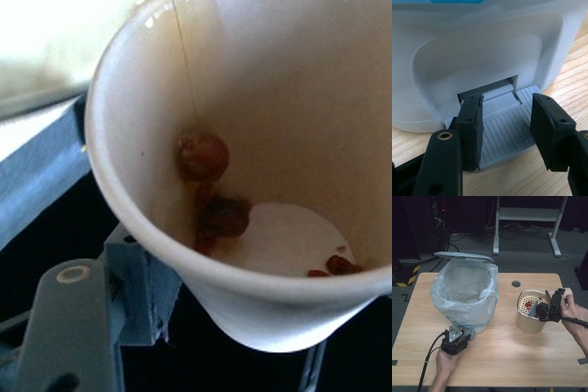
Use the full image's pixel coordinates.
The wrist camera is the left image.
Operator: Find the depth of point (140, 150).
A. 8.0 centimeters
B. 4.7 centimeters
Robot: A
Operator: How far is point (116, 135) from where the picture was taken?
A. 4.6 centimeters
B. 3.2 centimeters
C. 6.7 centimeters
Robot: C
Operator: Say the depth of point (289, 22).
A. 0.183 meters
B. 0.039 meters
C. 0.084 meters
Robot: C
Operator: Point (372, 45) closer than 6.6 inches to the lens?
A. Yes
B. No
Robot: A
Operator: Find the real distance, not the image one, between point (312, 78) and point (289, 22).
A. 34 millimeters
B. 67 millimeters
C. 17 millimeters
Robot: C
